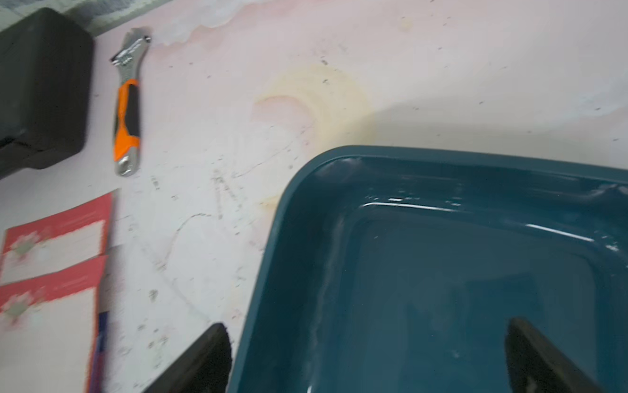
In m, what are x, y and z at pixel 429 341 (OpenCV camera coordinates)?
(0.082, 0.092, 0.222)

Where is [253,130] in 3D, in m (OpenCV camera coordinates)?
(-0.060, -0.066, 0.340)

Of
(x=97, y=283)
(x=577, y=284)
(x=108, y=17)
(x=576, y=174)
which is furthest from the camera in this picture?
(x=108, y=17)

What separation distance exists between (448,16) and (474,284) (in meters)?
0.23

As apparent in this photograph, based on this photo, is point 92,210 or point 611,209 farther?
point 92,210

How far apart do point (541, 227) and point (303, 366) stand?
19.2 centimetres

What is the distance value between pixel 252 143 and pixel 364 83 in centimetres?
12.8

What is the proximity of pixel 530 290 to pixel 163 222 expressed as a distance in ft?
1.11

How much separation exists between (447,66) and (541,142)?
0.10m

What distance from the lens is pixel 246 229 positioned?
0.32 metres

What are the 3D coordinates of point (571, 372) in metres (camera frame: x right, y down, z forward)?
(0.058, 0.037, 0.068)

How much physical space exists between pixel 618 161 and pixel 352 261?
208 millimetres

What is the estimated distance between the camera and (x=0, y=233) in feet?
1.52

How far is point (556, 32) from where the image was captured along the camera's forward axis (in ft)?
0.76

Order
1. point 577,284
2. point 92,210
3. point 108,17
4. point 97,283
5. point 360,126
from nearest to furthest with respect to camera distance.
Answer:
1. point 577,284
2. point 360,126
3. point 97,283
4. point 92,210
5. point 108,17

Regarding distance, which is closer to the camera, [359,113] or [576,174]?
[576,174]

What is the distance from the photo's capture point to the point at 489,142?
0.24 meters

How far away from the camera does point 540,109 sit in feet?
0.74

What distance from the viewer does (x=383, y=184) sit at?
241 millimetres

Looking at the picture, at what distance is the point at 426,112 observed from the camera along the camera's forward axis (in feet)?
0.87

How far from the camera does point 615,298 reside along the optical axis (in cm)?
17.5

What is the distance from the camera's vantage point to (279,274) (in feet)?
0.73

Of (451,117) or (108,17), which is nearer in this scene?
(451,117)
